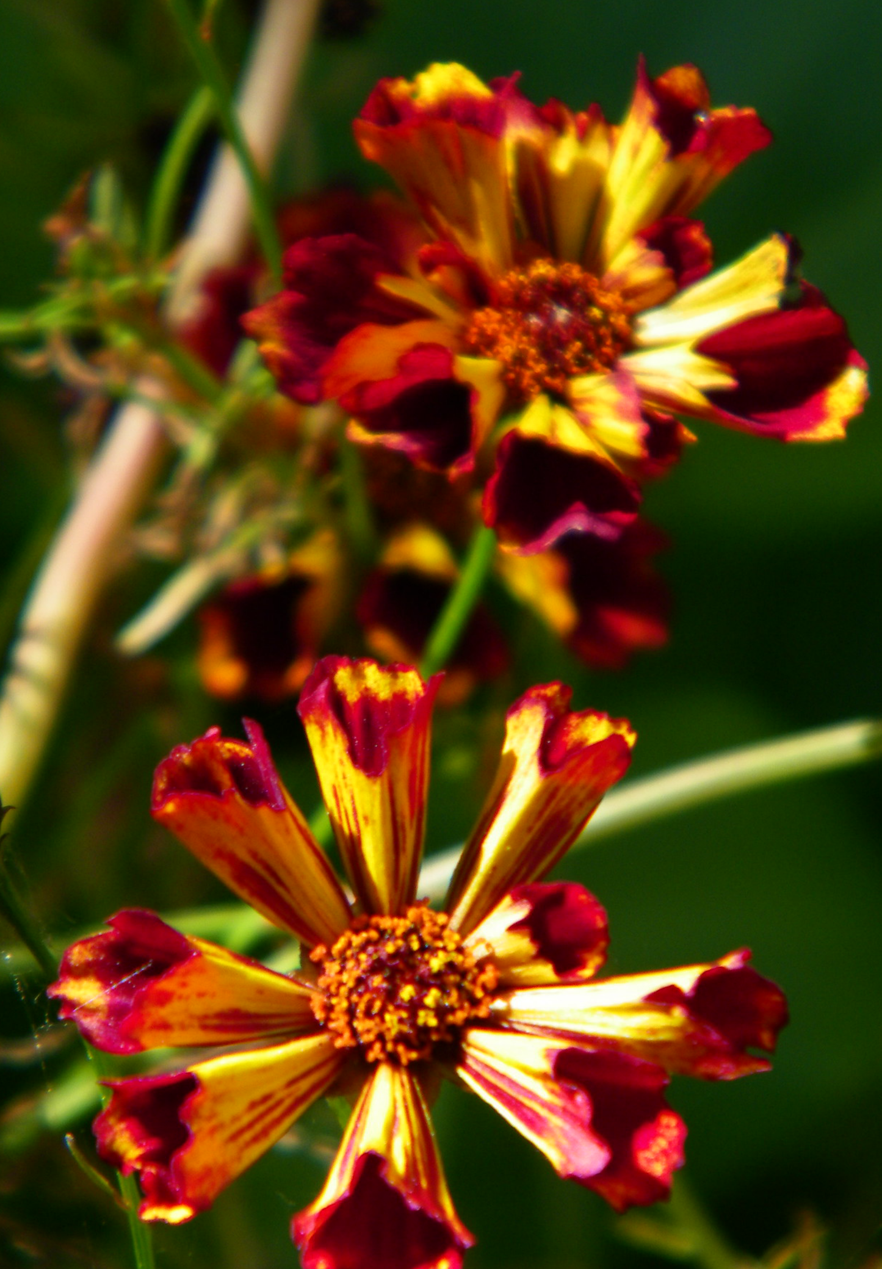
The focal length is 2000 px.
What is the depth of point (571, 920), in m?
0.106
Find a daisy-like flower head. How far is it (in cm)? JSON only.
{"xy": [555, 301], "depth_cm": 12.0}
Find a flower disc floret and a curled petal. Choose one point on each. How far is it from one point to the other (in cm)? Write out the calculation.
Flower disc floret: pixel (400, 986), depth ≈ 11.0 cm
Curled petal: pixel (666, 1017), depth ≈ 10.4 cm
Difference in the image plane ≈ 1.4 cm
Depth difference = 11.0 - 10.4 = 0.6 cm
Straight-line distance = √(difference in the image plane² + depth difference²) = √(1.4² + 0.6²) = 1.5 cm
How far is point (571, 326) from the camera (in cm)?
11.8
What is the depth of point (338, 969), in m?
0.112
